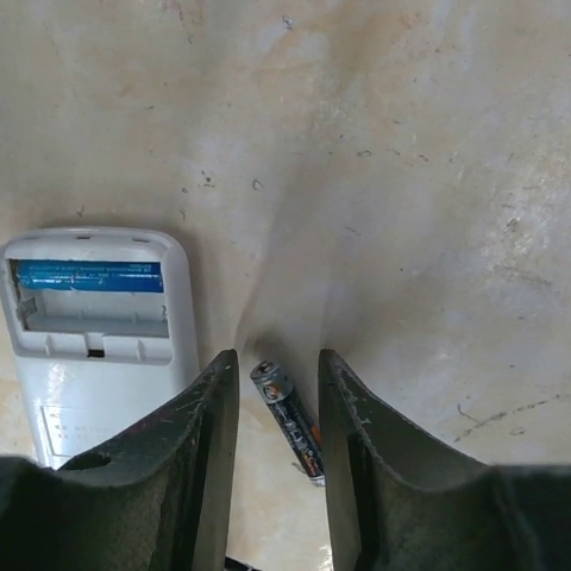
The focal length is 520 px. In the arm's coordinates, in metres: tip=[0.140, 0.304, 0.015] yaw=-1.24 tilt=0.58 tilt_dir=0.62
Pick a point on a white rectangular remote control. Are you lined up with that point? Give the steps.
White rectangular remote control: pixel (92, 402)
Spot straight below the gripper: (281, 354)
Error right in the image: about -0.053 m
Error up in the image: about -0.012 m
Image right, in the arm's axes = (cos(yaw), sin(yaw)) = (cos(-1.24), sin(-1.24)) = (0.325, -0.946)
Image up, in the arm's axes = (-sin(yaw), cos(yaw)) = (0.946, 0.325)
Move = error right * image right + error up * image up = -0.053 * (0.325, -0.946) + (-0.012) * (0.946, 0.325) = (-0.029, 0.046) m
Target = tip + move = (0.140, 0.304) + (-0.029, 0.046) = (0.111, 0.350) m
Distance to move = sqrt((-0.029)^2 + 0.046^2) = 0.054 m
Lined up (within 0.02 m)? 0.054 >= 0.02, so no
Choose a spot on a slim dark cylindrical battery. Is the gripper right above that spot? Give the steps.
Slim dark cylindrical battery: pixel (289, 421)
Spot straight below the gripper: (281, 354)
Error right in the image: about 0.003 m
Error up in the image: about -0.021 m
Image right, in the arm's axes = (cos(yaw), sin(yaw)) = (cos(-1.24), sin(-1.24)) = (0.325, -0.946)
Image up, in the arm's axes = (-sin(yaw), cos(yaw)) = (0.946, 0.325)
Move = error right * image right + error up * image up = 0.003 * (0.325, -0.946) + (-0.021) * (0.946, 0.325) = (-0.019, -0.010) m
Target = tip + move = (0.140, 0.304) + (-0.019, -0.010) = (0.121, 0.294) m
Distance to move = sqrt((-0.019)^2 + (-0.010)^2) = 0.021 m
Lined up (within 0.02 m)? 0.021 >= 0.02, so no
